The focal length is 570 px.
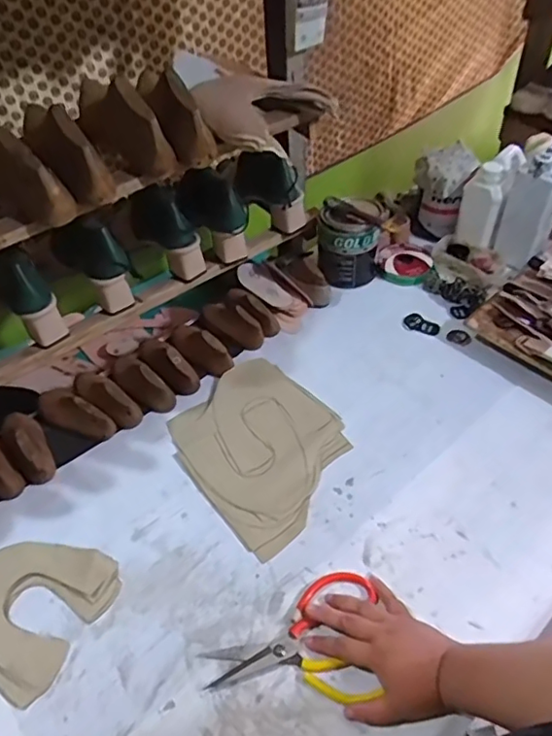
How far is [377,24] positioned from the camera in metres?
1.31

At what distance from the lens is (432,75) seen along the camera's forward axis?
1.52 metres

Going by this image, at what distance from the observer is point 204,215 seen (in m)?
0.91

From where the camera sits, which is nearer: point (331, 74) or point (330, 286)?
point (330, 286)

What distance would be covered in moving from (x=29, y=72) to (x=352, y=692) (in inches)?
39.24

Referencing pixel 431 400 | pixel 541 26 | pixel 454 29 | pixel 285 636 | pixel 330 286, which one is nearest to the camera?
pixel 285 636

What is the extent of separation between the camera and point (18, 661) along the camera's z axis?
0.64 m

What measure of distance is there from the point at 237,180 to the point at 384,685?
0.83 metres

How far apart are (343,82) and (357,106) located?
3.37 inches

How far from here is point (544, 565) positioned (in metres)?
0.69

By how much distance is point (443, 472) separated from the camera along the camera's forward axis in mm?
767

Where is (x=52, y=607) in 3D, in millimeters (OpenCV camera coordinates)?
(-266, 286, 680)

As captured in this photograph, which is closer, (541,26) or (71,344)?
(71,344)

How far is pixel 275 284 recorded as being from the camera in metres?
1.02

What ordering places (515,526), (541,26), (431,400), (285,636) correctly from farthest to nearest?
(541,26)
(431,400)
(515,526)
(285,636)

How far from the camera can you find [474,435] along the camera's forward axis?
2.621 feet

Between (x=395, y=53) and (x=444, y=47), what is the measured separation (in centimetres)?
18.5

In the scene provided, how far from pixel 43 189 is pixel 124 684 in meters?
0.56

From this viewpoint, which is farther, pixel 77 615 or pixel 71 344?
pixel 71 344

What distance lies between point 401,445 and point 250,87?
0.55m

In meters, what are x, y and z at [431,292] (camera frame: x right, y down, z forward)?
(0.278, -0.134, 1.016)

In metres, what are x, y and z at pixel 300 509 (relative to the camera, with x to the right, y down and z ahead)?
(0.033, 0.187, 0.755)

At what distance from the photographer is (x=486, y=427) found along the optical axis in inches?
31.84
